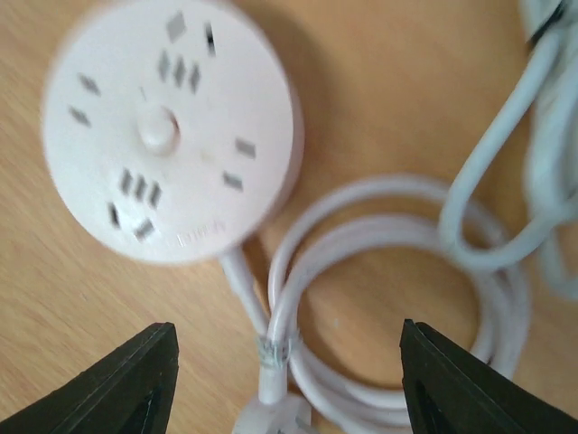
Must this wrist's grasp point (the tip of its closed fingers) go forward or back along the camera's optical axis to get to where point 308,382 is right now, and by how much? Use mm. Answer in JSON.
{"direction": "forward", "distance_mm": 48}

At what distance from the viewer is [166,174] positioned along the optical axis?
0.433 ft

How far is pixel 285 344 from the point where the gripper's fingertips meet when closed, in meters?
0.049

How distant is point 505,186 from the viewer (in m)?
0.139

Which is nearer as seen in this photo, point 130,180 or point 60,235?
point 130,180

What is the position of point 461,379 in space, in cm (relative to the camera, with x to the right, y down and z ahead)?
(3.1, 2.9, 6.3)

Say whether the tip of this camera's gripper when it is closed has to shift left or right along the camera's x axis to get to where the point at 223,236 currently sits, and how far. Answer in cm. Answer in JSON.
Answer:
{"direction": "left", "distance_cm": 2.4}

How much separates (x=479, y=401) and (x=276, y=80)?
0.108 m

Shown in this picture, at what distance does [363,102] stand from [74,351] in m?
0.186

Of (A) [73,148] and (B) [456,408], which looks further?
(A) [73,148]

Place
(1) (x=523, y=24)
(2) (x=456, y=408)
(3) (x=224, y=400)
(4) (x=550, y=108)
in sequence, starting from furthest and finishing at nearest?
(3) (x=224, y=400) > (1) (x=523, y=24) > (4) (x=550, y=108) > (2) (x=456, y=408)

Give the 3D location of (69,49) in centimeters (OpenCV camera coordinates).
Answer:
(-8.2, -6.3, 13.3)

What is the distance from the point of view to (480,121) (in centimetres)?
13.8

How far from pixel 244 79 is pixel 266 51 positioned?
0.041 ft

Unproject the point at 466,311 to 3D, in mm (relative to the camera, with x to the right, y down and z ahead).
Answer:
(74, 40, 145)

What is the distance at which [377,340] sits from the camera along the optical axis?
153 millimetres

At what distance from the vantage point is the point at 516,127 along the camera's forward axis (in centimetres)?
13.6

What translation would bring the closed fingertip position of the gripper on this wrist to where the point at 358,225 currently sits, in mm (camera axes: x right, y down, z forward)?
(29, -29, 48)

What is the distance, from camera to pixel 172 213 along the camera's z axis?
133mm

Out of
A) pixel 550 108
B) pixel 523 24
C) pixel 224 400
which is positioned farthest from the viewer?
pixel 224 400

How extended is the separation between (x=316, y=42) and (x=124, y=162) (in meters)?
0.091

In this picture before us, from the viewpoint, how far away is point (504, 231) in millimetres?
138

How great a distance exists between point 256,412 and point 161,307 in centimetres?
6.6

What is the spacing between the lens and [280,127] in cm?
12.5

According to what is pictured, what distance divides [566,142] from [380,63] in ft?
0.232

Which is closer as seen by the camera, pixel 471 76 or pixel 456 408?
pixel 456 408

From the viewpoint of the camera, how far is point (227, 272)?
0.148 m
